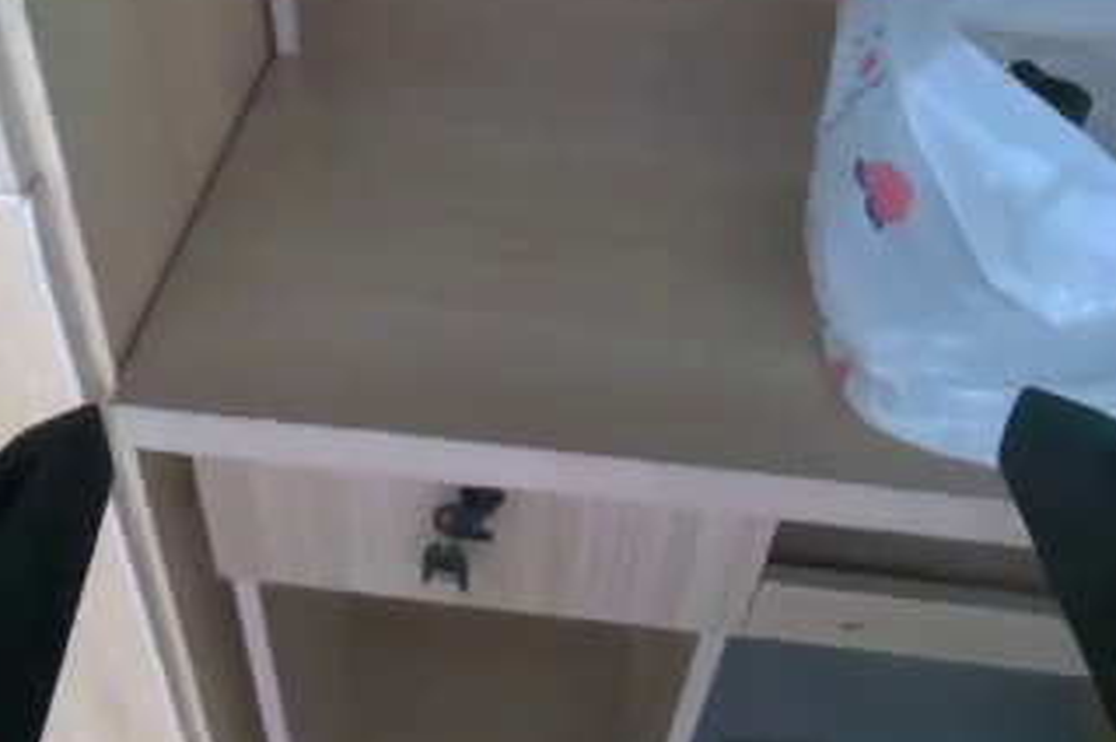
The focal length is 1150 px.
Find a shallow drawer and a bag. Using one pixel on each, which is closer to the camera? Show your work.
Shallow drawer: at (578, 558), depth ~ 58.7 cm
Bag: at (1047, 253), depth ~ 41.2 cm
Comparison: 41.2 < 58.7
Closer to the camera: bag
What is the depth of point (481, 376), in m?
0.549
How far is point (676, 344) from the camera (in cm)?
56.8
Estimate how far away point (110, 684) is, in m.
0.711
